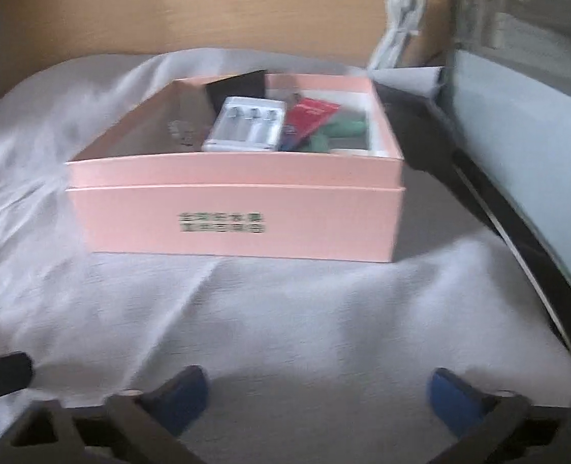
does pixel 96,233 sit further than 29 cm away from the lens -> No
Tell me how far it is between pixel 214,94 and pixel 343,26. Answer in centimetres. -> 17.7 cm
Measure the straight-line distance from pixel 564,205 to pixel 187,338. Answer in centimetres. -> 20.6 cm
